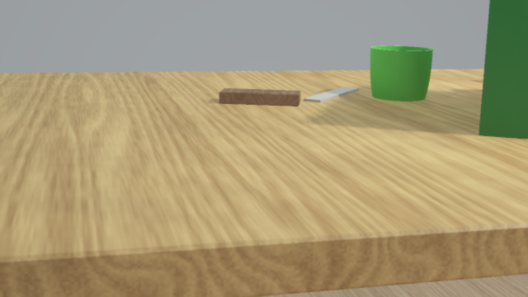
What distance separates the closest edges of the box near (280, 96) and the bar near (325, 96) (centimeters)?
0.9
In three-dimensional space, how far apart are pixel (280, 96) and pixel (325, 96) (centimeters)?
7.3
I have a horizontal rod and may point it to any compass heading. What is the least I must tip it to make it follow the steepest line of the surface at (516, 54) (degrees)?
90
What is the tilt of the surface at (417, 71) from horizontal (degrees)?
87
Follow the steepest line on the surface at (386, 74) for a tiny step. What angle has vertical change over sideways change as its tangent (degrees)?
86
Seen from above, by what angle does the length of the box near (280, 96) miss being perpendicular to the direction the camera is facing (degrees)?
6
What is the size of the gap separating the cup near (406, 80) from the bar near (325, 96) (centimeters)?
2.8
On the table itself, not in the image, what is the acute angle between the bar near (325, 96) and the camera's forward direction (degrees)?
27
